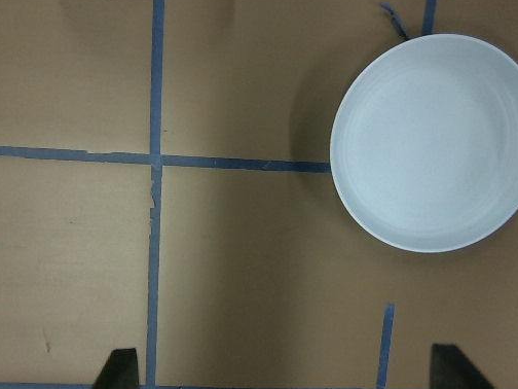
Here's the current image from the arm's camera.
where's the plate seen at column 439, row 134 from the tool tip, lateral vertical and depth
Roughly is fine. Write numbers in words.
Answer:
right: seventeen centimetres, then up: seven centimetres, then forward: thirty-one centimetres
